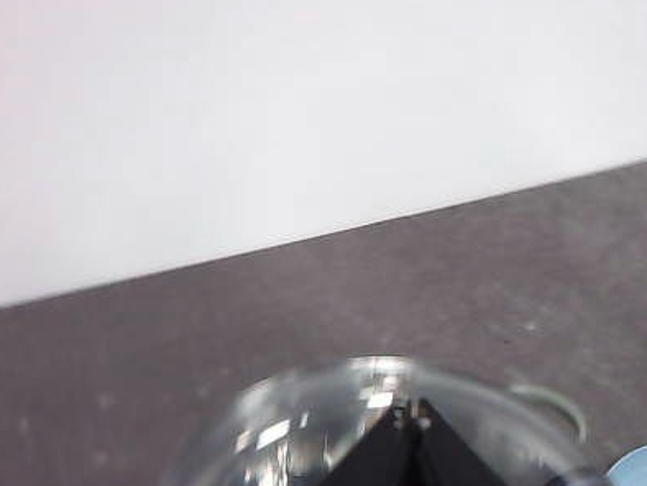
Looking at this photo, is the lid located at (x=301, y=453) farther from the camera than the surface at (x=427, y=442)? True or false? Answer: true
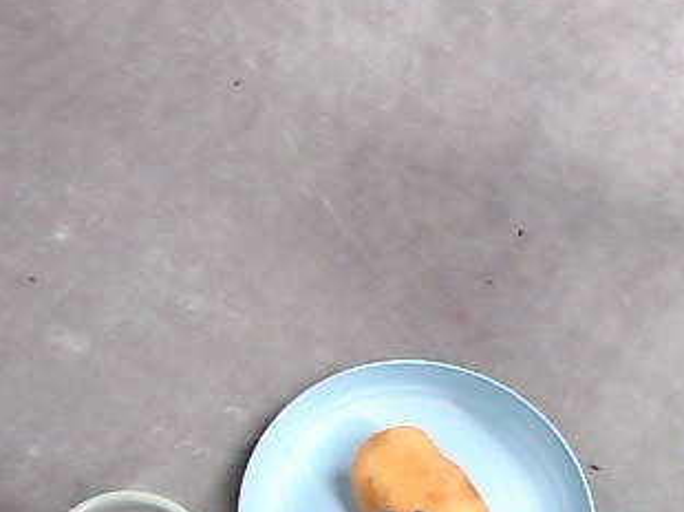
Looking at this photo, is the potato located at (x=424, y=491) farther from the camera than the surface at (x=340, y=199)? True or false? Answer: false
